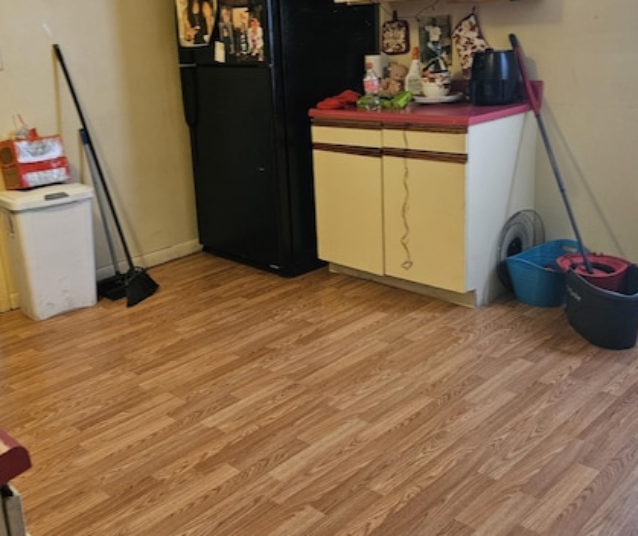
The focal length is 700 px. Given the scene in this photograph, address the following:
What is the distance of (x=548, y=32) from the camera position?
10.2 feet

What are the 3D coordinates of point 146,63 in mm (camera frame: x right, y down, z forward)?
(-955, -1144, 3930)

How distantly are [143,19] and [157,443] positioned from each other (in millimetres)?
2498

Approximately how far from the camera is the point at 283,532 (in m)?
1.92

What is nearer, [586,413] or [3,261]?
[586,413]

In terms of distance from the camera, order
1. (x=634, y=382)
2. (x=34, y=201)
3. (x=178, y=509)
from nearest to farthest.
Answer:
(x=178, y=509)
(x=634, y=382)
(x=34, y=201)

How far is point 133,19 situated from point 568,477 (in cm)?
319

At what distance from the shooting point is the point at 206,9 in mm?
3642

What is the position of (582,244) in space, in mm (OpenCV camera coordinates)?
(1212, -108, 3124)

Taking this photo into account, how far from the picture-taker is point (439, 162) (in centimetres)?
303

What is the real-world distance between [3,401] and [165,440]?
2.43 ft

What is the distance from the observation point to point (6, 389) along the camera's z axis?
9.20 ft

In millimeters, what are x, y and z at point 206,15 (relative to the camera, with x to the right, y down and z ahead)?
(-588, -1321, 3655)

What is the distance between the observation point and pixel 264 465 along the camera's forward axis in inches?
86.8

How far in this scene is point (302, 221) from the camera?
3.76m

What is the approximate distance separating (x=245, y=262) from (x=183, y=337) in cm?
97

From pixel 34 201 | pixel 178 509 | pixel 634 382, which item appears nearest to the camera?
pixel 178 509

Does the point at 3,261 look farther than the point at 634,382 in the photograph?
Yes

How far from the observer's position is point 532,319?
3.09 meters

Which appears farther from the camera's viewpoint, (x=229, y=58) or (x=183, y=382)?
(x=229, y=58)

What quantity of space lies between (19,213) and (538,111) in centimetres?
244

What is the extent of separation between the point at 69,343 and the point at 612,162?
2561 mm

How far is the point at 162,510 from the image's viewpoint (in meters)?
2.04
